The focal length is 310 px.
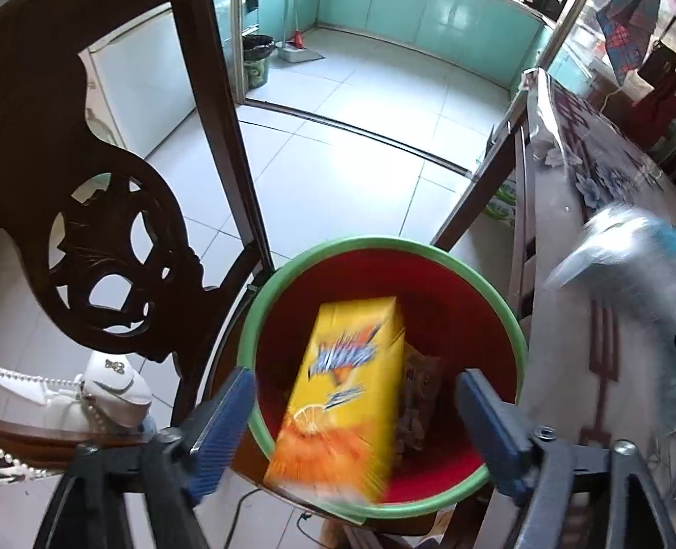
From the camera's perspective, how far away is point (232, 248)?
1022mm

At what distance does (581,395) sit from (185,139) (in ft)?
5.146

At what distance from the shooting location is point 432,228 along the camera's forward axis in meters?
1.139

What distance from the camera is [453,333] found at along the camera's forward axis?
13.12 inches

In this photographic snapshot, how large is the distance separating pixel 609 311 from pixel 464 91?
6.854 ft

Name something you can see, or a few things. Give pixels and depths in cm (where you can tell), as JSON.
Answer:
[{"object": "yellow iced-tea carton", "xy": [342, 392]}, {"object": "dark carved wooden chair", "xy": [105, 236], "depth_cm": 19.7}]

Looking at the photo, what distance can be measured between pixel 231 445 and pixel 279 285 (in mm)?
165

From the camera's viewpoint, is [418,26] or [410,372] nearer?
[410,372]

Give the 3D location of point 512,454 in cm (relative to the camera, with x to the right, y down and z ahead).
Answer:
(4.5, 4.6, 6.2)

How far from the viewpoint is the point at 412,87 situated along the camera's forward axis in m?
1.642

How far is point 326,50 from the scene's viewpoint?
177.7cm

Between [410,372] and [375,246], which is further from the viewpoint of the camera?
[410,372]

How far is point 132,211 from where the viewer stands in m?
0.220

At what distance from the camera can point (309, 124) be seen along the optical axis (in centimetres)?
134.2

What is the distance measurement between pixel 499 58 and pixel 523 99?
2020 mm

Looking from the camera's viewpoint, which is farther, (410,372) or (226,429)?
(410,372)

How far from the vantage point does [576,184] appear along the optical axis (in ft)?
0.850

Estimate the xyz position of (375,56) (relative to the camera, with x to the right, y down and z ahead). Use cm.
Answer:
(24.1, -154.4, 180.6)
